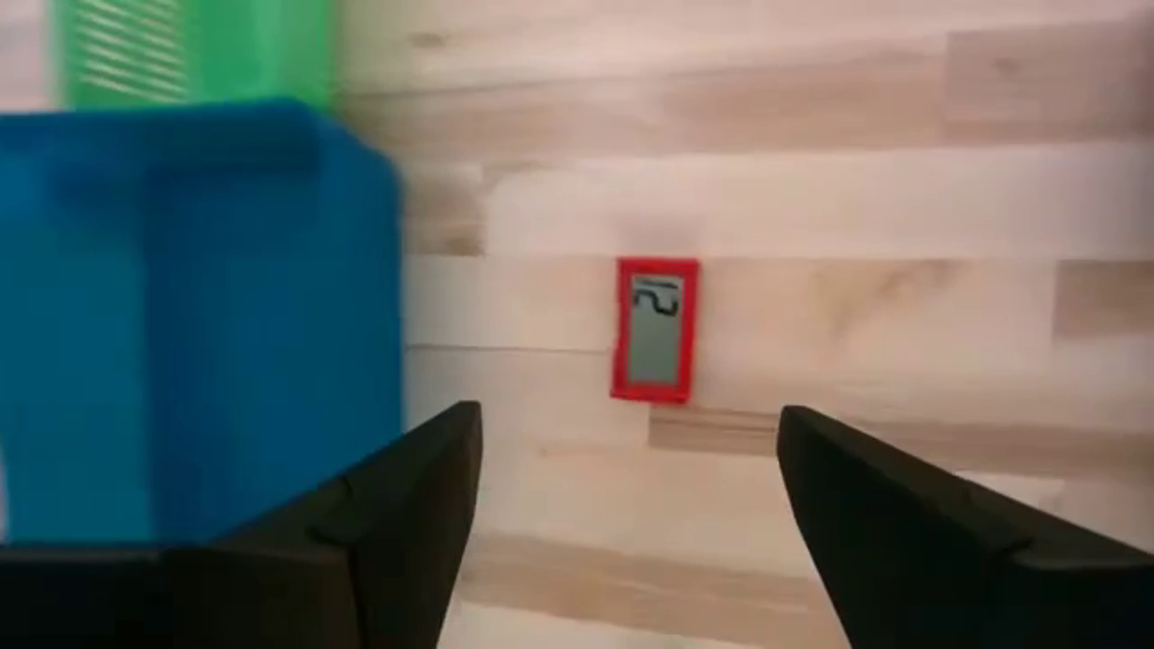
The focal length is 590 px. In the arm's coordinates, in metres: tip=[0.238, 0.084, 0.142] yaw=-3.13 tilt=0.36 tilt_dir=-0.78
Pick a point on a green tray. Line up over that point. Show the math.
Green tray: pixel (150, 53)
Going straight down, the gripper lands at: (693, 337)
Error right in the picture ~ -0.267 m
Error up in the picture ~ 0.134 m
Picture right, in the arm's axes = (cos(yaw), sin(yaw)) = (cos(-3.13), sin(-3.13)) = (-1.000, -0.012)
Picture up, in the arm's axes = (-sin(yaw), cos(yaw)) = (0.012, -1.000)
Move = error right * picture right + error up * picture up = -0.267 * (-1.000, -0.012) + 0.134 * (0.012, -1.000) = (0.269, -0.131) m
New position = tip + move = (0.238, 0.084) + (0.269, -0.131) = (0.507, -0.047) m
Length of the move = sqrt(0.269**2 + (-0.131)**2) = 0.299 m
Lined up before the move (within 0.02 m)? 0.299 >= 0.02, so no
